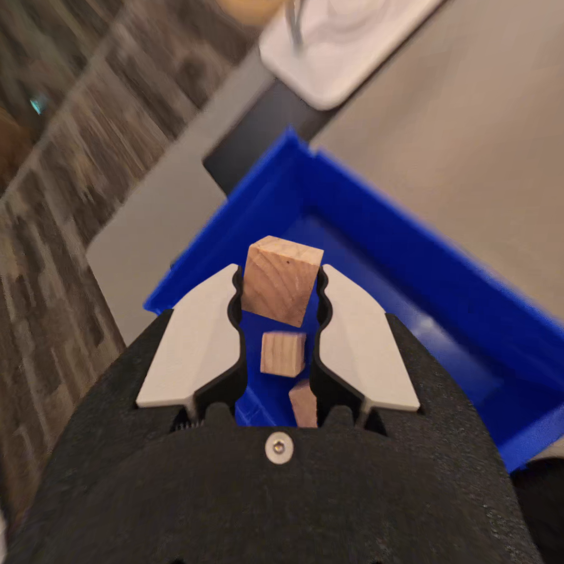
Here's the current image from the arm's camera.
[request] How far apart are point [283, 421] and point [210, 114] in real space, point to point?
[reply] As the crow flies, point [283, 421] to point [210, 114] is 43.3 cm.
[request] Would point [449, 137] be more than 10 cm from the camera in this shot? Write 1 for yes and 0 for no.
[reply] 1
[request] Depth estimate for point [283, 421], please.
[reply] In camera coordinates, point [283, 421] has a depth of 23.8 cm.
